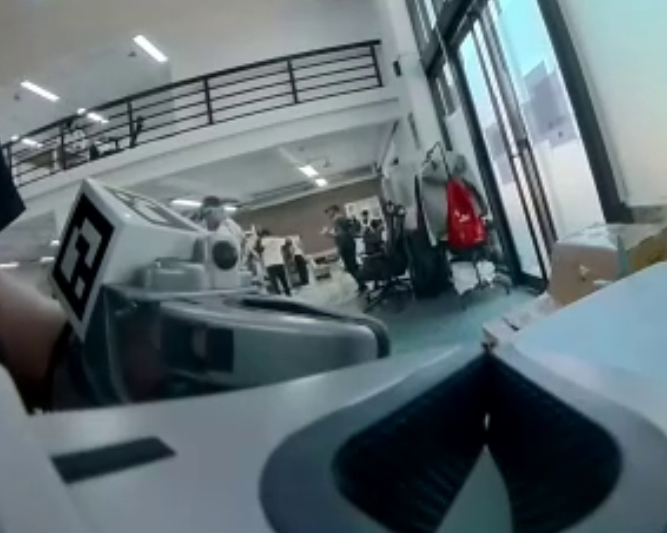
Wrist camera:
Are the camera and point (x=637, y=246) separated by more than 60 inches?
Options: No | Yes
No
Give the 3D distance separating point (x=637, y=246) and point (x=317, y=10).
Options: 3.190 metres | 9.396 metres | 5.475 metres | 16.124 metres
5.475 metres
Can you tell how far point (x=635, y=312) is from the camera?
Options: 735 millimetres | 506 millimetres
506 millimetres
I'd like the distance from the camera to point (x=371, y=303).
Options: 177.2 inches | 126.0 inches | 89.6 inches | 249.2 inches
177.2 inches
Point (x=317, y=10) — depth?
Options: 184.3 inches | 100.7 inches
184.3 inches
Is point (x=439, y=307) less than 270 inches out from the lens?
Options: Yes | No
Yes
